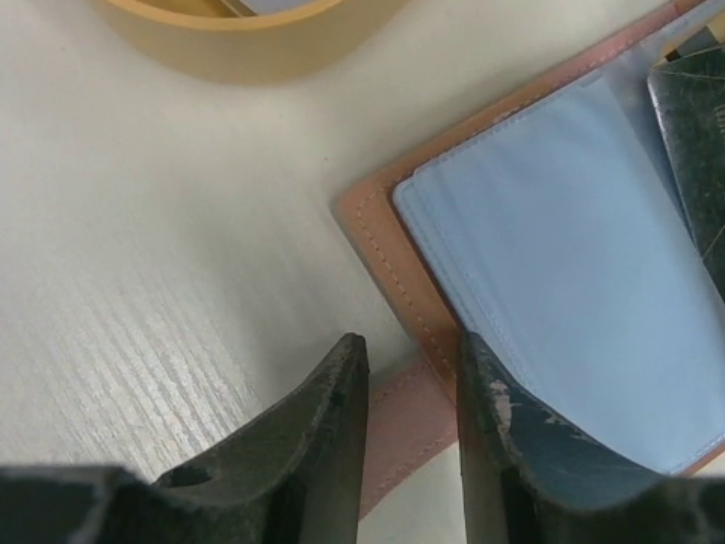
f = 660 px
(1) With respect to the picture, does the tan tray at [283, 43] head down or up to reach the wallet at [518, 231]? Answer in JSON.
Solution: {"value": "down"}
(2) Compared to the tan tray at [283, 43], is the wallet more to the left or to the right in this photo? Answer in JSON.
Solution: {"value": "right"}
(3) If the gripper travels 0.01 meters the way it's pointing, do its fingertips stop short of the point level with the tan tray at [283, 43]? Answer in JSON.
Solution: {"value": true}
(4) Quick check: if the gripper pushes 0.04 meters straight ahead, do the fingertips go beyond the wallet? Answer in JSON.
Solution: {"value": true}
